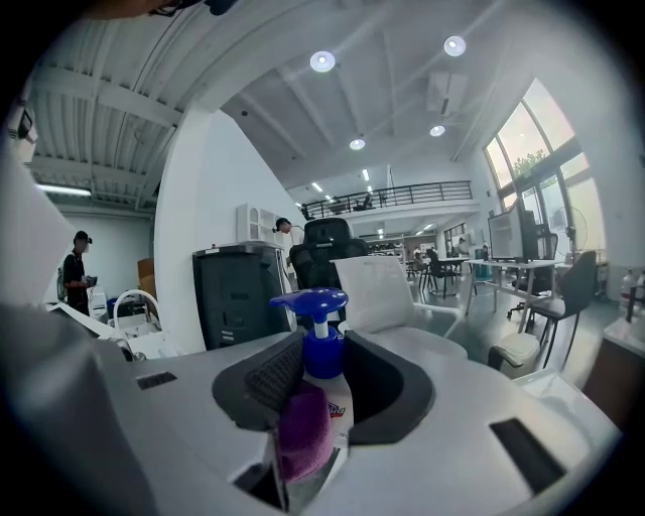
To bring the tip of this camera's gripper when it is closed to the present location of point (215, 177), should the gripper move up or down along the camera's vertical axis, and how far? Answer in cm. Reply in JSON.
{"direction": "up", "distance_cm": 122.8}

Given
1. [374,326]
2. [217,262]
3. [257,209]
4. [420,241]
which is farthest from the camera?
[420,241]

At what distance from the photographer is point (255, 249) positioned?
0.93 metres

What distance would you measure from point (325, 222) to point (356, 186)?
19.612 ft

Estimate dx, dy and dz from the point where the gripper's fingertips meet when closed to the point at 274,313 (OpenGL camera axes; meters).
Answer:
(-0.340, -0.348, -0.913)

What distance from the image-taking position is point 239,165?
7.380 ft

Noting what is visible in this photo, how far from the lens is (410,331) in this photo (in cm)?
74.8

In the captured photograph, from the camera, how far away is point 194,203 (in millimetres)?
888

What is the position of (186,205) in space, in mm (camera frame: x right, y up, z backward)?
(-970, 373, -837)

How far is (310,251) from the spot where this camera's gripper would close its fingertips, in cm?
84.0

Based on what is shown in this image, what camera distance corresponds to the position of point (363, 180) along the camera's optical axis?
18.827 feet

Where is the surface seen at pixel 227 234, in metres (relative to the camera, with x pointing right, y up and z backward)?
(-1.441, 0.348, -2.051)

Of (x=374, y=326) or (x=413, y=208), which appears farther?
(x=413, y=208)

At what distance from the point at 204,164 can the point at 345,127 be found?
15.670 ft

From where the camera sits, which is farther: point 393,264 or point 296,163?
point 296,163

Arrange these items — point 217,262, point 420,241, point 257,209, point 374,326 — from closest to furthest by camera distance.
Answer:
point 374,326
point 217,262
point 257,209
point 420,241

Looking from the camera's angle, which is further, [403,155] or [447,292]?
[403,155]

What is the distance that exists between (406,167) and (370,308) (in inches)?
242.77

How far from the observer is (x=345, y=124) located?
414.6 cm

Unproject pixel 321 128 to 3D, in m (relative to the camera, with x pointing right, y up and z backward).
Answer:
(-0.051, 4.345, -4.229)

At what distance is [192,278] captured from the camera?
34.42 inches

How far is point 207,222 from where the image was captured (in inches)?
67.92

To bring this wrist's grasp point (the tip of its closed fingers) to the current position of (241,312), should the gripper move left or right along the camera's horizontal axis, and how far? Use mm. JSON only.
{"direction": "left", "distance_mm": 510}

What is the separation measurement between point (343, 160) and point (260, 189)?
4.00 metres

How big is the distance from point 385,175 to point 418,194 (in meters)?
1.50

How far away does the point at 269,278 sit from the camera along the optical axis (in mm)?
1004

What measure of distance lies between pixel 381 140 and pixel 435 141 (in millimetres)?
2046
